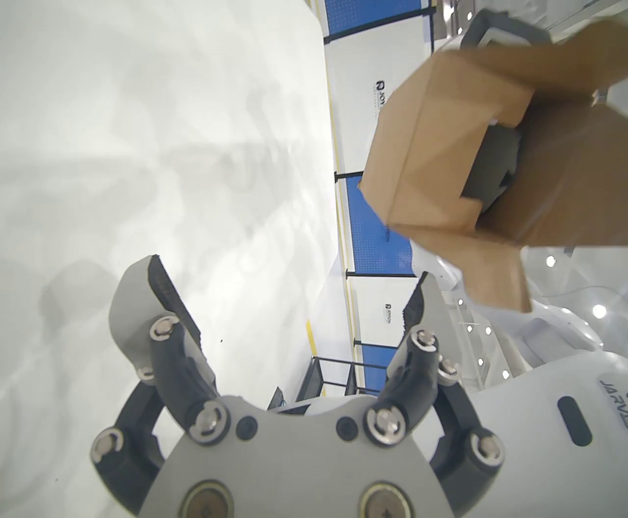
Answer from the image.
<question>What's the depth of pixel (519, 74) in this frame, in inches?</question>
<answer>I'd say 3.6 inches.</answer>
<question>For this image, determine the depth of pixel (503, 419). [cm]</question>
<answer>I'd estimate 32.2 centimetres.</answer>
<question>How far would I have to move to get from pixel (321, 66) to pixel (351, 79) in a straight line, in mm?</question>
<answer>Just about 2530 millimetres.</answer>
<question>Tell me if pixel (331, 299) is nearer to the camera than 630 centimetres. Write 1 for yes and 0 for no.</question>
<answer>1</answer>
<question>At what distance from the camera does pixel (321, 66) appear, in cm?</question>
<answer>53.2 centimetres.</answer>
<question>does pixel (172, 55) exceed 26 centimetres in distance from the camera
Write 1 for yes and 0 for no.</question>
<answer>0</answer>
